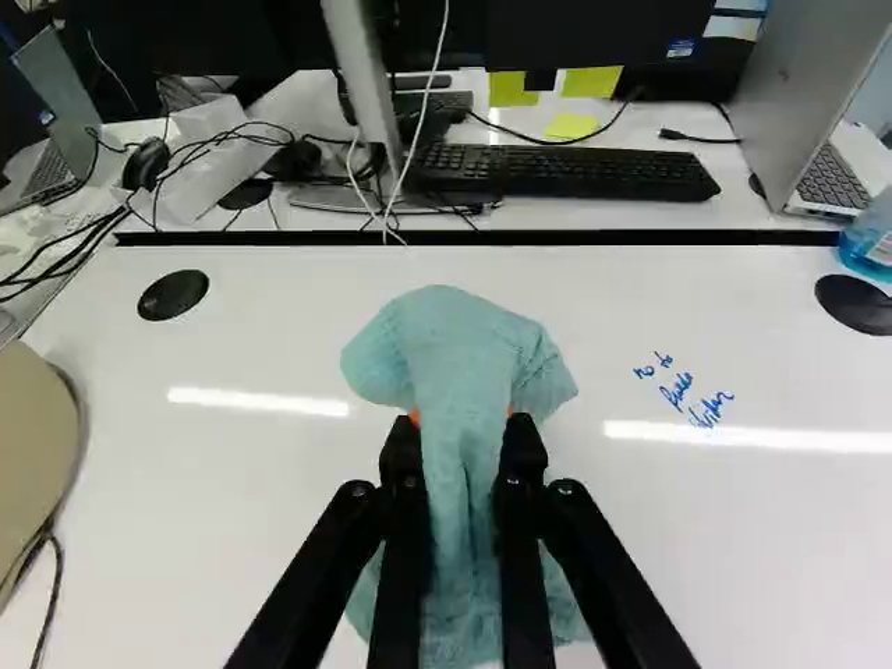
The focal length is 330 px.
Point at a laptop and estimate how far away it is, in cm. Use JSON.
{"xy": [823, 127], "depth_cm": 34.8}
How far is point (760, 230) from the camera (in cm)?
42.2
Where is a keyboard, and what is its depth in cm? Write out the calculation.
Pixel: (566, 172)
Edges: (417, 166), (711, 178)
Span in the image = sqrt((711 - 417)**2 + (178 - 166)**2) = 294 px
Physical span ~ 40.7 cm
Distance from the camera = focal length * physical span / span in the image = 330 * 40.7 / 294 = 45.7 cm
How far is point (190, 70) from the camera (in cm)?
43.7
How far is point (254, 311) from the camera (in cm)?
39.8
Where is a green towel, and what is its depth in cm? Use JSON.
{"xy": [460, 343], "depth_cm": 15.3}
